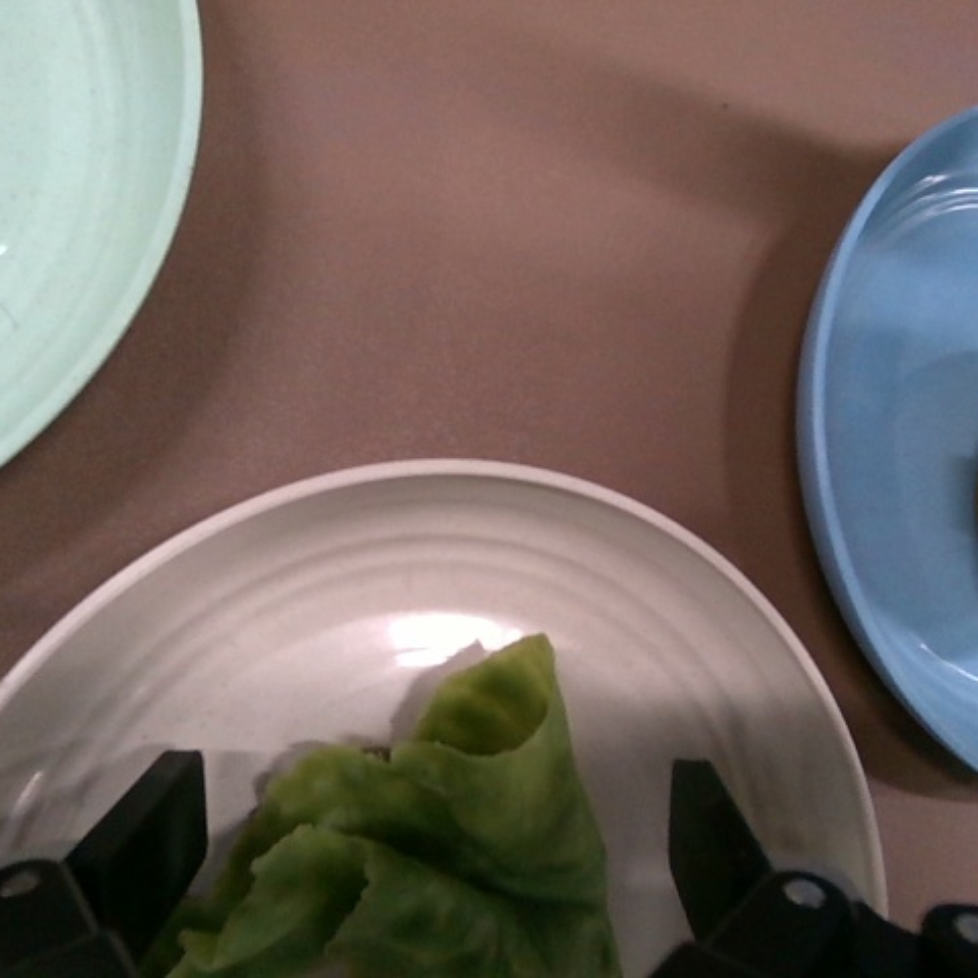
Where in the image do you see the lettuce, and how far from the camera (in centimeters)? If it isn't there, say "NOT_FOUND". (445, 866), 14 cm
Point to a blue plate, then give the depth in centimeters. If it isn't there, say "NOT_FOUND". (913, 406), 22 cm
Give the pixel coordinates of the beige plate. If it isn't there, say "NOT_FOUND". (445, 540)
